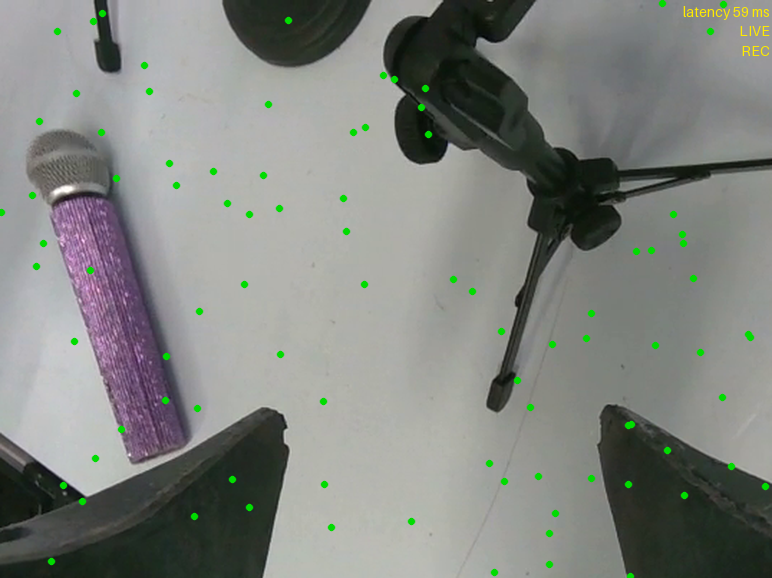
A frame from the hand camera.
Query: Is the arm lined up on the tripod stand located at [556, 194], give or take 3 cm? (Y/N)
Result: N.
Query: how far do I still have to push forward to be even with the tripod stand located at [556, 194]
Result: About 12.4 cm along the axis.
